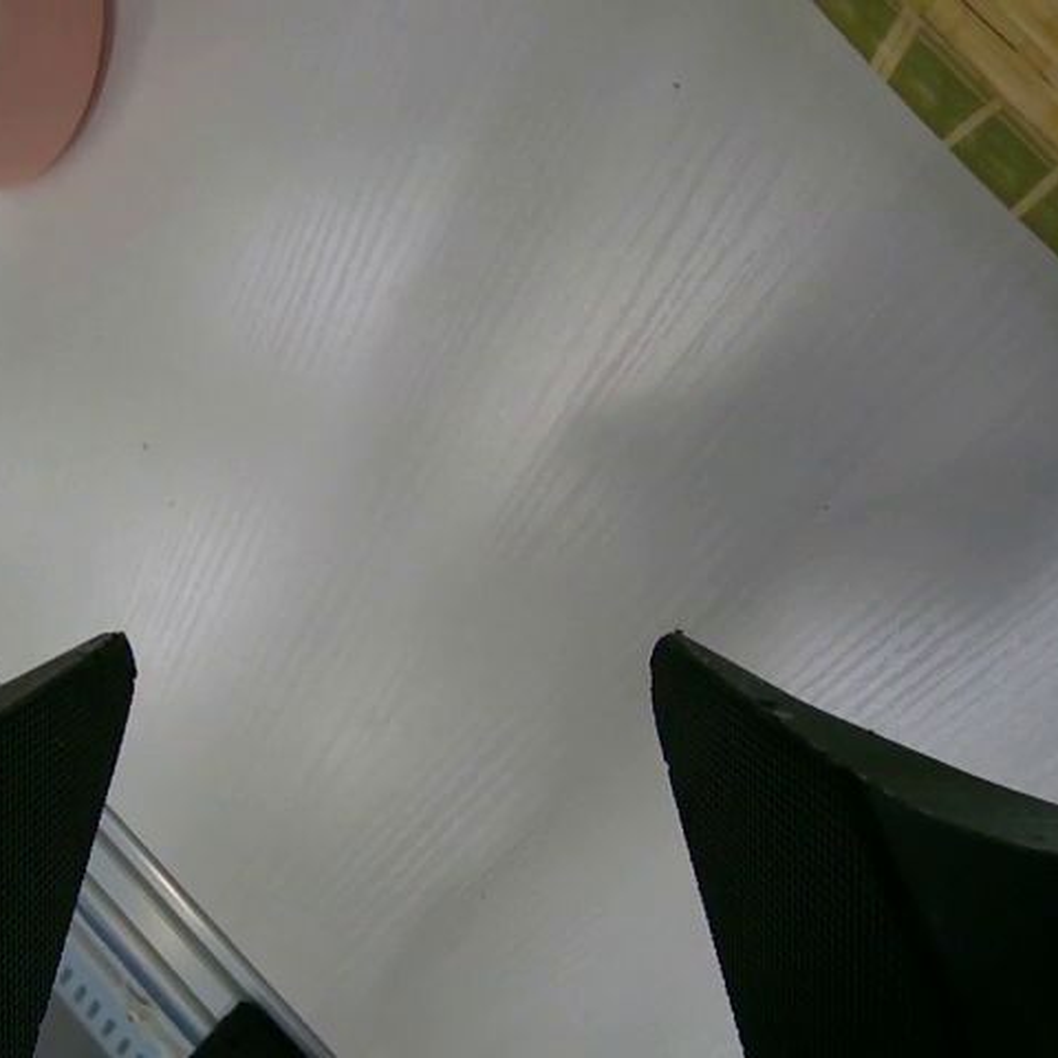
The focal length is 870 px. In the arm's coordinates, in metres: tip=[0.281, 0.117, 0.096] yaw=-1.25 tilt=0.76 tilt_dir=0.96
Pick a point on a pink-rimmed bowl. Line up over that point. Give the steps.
Pink-rimmed bowl: at (34, 93)
Where the gripper would land: (554, 534)
Error right in the picture ≈ -0.151 m
Error up in the picture ≈ 0.111 m
Picture right, in the arm's axes = (cos(yaw), sin(yaw)) = (cos(-1.25), sin(-1.25)) = (0.315, -0.949)
Picture up, in the arm's axes = (-sin(yaw), cos(yaw)) = (0.949, 0.315)
Move = error right · picture right + error up · picture up = -0.151 · (0.315, -0.949) + 0.111 · (0.949, 0.315) = (0.058, 0.178) m
New position = tip + move = (0.281, 0.117) + (0.058, 0.178) = (0.339, 0.295) m
Distance to move = √(0.058² + 0.178²) = 0.187 m
Lined up to begin with (within 0.02 m)? 0.187 ≥ 0.02, so no
